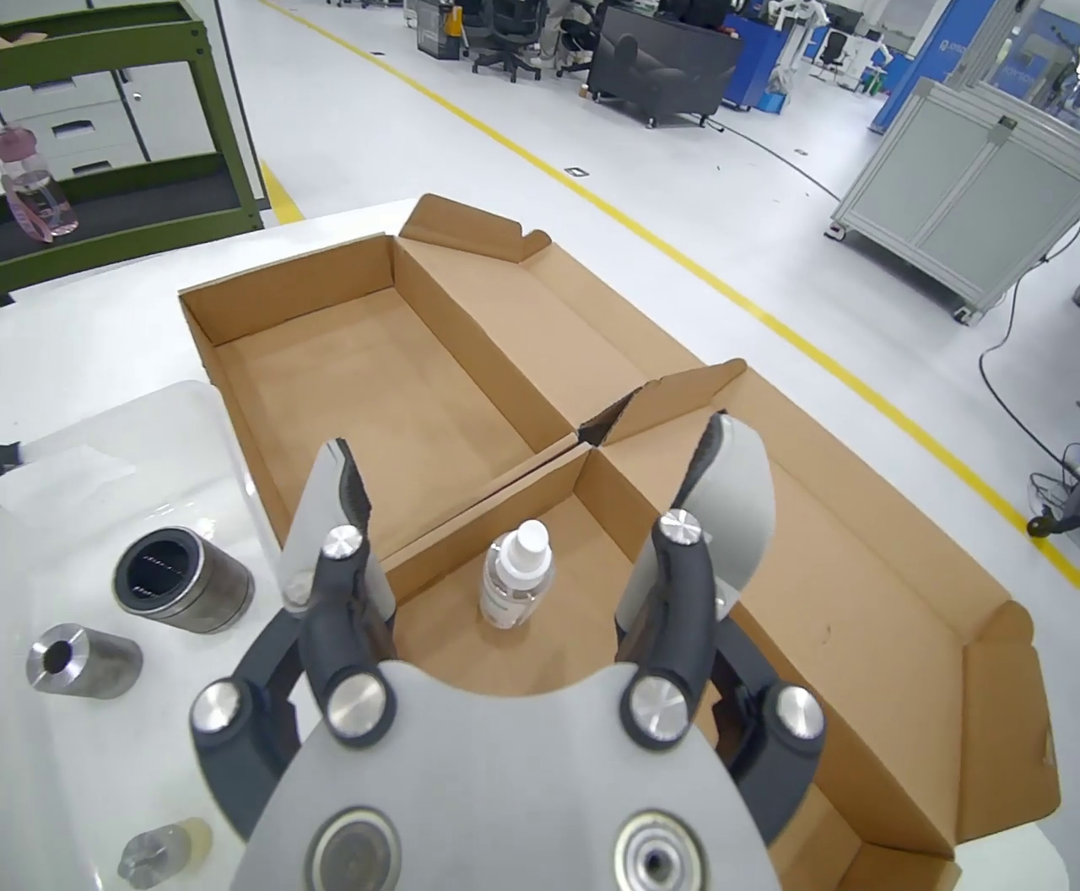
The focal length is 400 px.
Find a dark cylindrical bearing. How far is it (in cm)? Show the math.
Position in the image: (186, 564)
Edge pixels: (119, 559), (250, 598)
Apparent size = √((250 - 119)² + (598 - 559)²) = 137 px
Real size ≈ 7.9 cm
Distance = focal length × real size / apparent size = 400 × 7.9 / 137 = 23.1 cm
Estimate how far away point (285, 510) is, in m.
0.305
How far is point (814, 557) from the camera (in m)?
0.317
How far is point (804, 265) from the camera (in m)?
1.778
